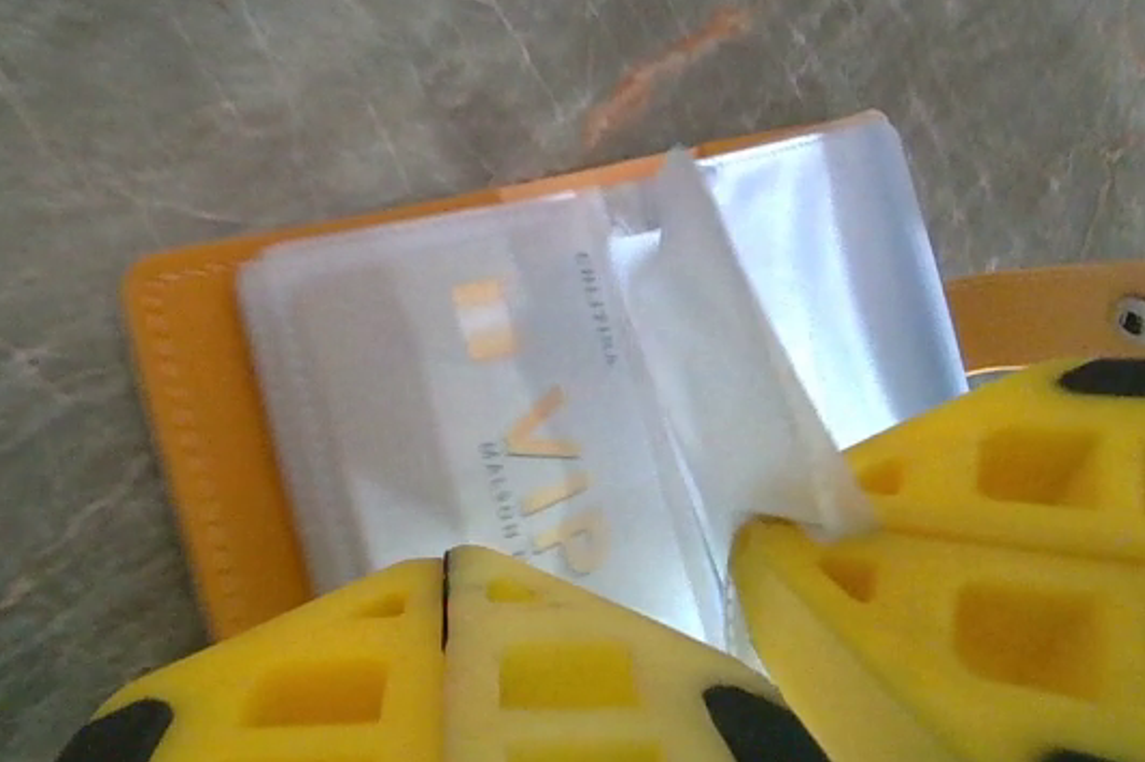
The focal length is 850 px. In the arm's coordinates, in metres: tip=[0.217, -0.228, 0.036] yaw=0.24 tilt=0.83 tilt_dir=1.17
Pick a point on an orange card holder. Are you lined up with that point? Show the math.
Orange card holder: at (192, 431)
Spot straight below the gripper: (358, 566)
Gap right in the image ≈ -0.024 m
Gap up in the image ≈ 0.018 m
Image right, in the arm's axes = (cos(yaw), sin(yaw)) = (cos(0.24), sin(0.24)) = (0.971, 0.238)
Image up, in the arm's axes = (-sin(yaw), cos(yaw)) = (-0.238, 0.971)
Move = gap right * image right + gap up * image up = -0.024 * (0.971, 0.238) + 0.018 * (-0.238, 0.971) = (-0.028, 0.012) m
New position = tip + move = (0.217, -0.228) + (-0.028, 0.012) = (0.189, -0.216) m
Length of the move = sqrt((-0.028)^2 + 0.012^2) = 0.030 m
Lined up (within 0.02 m)? 0.030 >= 0.02, so no
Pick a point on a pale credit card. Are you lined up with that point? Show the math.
Pale credit card: at (526, 431)
Spot straight below the gripper: (358, 566)
Gap right in the image ≈ 0.020 m
Gap up in the image ≈ 0.018 m
Image right, in the arm's axes = (cos(yaw), sin(yaw)) = (cos(0.24), sin(0.24)) = (0.971, 0.238)
Image up, in the arm's axes = (-sin(yaw), cos(yaw)) = (-0.238, 0.971)
Move = gap right * image right + gap up * image up = 0.020 * (0.971, 0.238) + 0.018 * (-0.238, 0.971) = (0.015, 0.022) m
New position = tip + move = (0.217, -0.228) + (0.015, 0.022) = (0.232, -0.206) m
Length of the move = sqrt(0.015^2 + 0.022^2) = 0.027 m
Lined up (within 0.02 m)? 0.027 >= 0.02, so no
